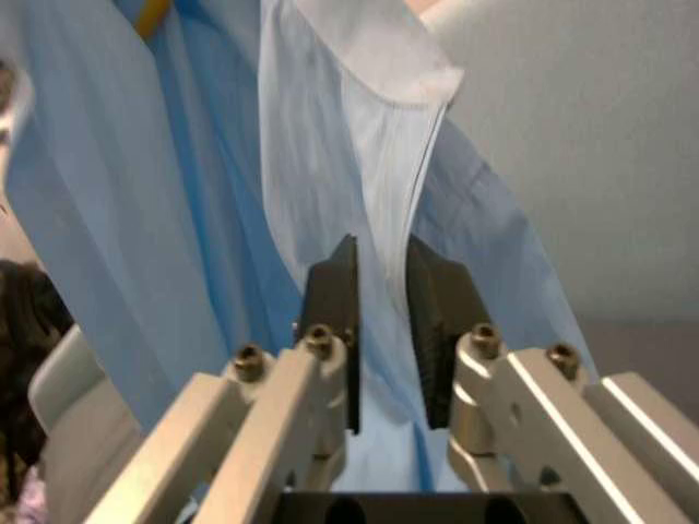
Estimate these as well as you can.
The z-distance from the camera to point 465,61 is 48.1 cm.
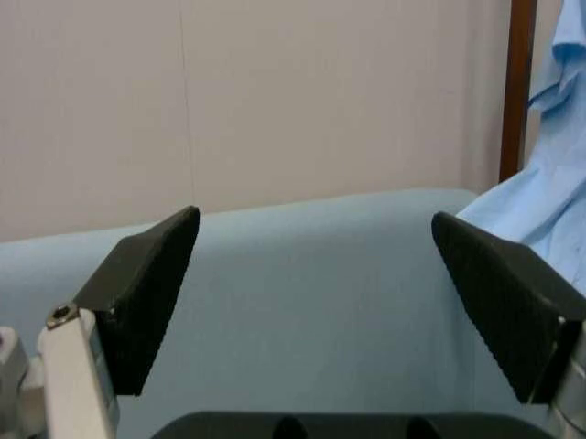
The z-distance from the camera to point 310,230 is 55.2 cm.
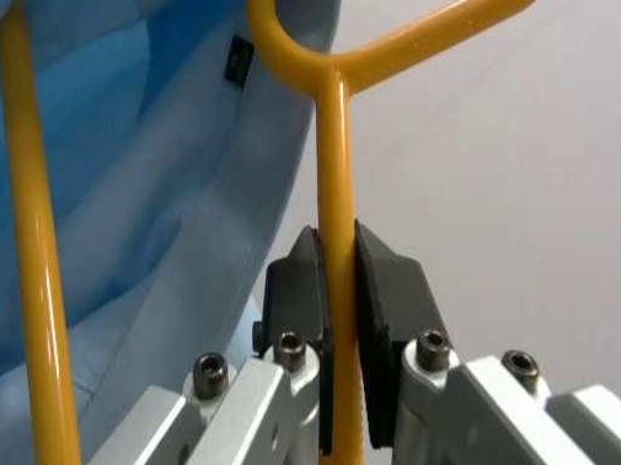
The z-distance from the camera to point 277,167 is 17.3 cm.
